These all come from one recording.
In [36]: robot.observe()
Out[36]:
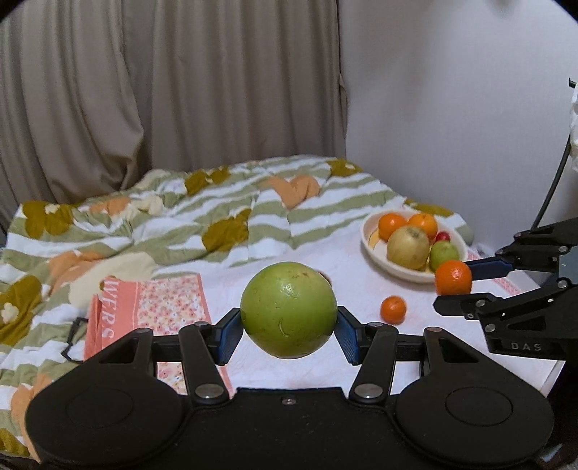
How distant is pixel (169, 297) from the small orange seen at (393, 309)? Somewhere around 0.322 metres.
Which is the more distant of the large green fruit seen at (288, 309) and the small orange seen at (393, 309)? The small orange sits farther back.
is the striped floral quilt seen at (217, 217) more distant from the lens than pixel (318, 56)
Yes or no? No.
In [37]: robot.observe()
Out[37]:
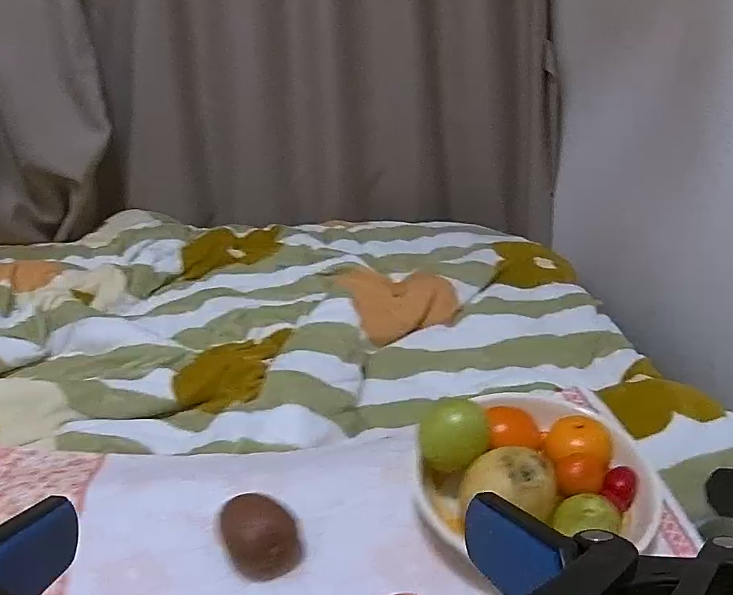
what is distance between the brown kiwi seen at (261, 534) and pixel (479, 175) It comes to 1.392 metres.
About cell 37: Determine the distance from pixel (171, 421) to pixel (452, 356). Best guess: 0.452 metres.
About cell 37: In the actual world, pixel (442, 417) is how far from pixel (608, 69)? Roughly 1.071 metres.
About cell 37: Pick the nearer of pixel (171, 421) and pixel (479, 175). It looks like pixel (171, 421) is nearer.
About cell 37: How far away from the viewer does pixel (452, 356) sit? I'd say 0.976 metres.
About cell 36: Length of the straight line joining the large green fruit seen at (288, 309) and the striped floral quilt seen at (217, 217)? Around 0.832 metres.
